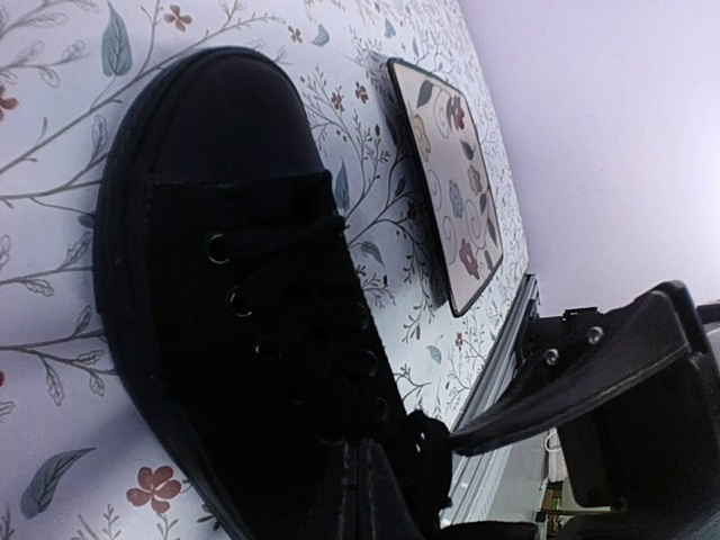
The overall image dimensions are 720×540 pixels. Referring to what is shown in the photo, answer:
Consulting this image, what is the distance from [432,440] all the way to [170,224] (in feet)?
0.36

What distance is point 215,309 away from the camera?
0.322 feet

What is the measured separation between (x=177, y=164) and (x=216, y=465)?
0.08 meters

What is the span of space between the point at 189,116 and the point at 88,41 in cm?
6.2

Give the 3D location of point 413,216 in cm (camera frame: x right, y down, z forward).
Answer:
(4.3, -3.7, 28.8)

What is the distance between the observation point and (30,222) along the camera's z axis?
3.24 inches

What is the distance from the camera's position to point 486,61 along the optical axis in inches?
27.29

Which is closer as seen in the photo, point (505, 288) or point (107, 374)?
point (107, 374)

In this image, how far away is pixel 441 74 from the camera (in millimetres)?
420

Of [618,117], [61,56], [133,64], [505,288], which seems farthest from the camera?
[618,117]

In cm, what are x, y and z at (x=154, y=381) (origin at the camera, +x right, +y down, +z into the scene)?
(-5.4, 3.1, 9.0)

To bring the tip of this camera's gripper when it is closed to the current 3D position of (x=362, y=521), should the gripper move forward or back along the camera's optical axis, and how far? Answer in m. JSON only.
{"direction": "back", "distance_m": 0.032}

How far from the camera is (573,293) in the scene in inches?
28.81

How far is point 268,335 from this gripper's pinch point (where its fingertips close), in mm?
43

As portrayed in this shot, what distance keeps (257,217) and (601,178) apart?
2.474 ft

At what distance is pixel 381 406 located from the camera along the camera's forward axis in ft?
0.41

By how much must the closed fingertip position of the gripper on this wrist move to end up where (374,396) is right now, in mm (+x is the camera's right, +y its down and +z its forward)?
(5, -8, 28)

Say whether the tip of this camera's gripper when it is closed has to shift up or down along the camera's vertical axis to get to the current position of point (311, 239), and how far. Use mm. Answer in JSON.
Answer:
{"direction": "up", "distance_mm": 60}

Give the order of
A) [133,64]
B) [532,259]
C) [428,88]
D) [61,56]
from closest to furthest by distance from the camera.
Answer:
1. [61,56]
2. [133,64]
3. [428,88]
4. [532,259]

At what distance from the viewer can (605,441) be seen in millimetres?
115

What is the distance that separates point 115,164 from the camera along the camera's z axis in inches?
3.48

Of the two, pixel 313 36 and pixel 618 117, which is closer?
pixel 313 36

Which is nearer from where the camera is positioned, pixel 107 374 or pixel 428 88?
pixel 107 374

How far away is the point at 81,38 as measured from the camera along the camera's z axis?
0.09 metres

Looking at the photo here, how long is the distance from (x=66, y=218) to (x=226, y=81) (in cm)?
6.4

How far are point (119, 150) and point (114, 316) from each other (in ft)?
0.15

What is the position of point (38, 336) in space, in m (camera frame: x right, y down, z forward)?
(-0.089, 0.020, 0.081)
